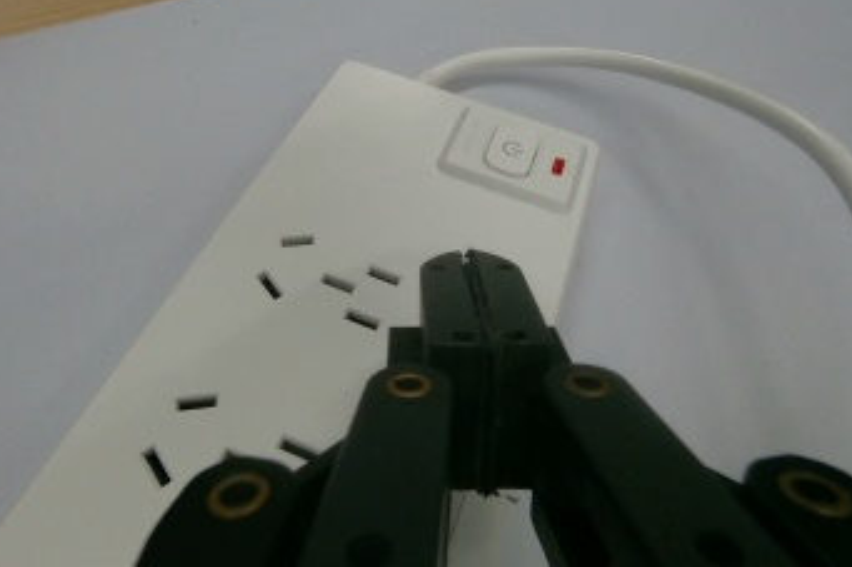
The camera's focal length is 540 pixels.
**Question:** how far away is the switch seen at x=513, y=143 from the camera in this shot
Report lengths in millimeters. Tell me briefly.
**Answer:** Along the camera's viewing axis, the switch seen at x=513, y=143 is 153 mm out.

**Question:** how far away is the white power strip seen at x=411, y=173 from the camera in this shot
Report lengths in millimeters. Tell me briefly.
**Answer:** Along the camera's viewing axis, the white power strip seen at x=411, y=173 is 148 mm out.

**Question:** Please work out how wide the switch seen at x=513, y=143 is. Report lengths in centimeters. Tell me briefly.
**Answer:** To grasp the switch seen at x=513, y=143, the gripper must open about 1.3 cm.

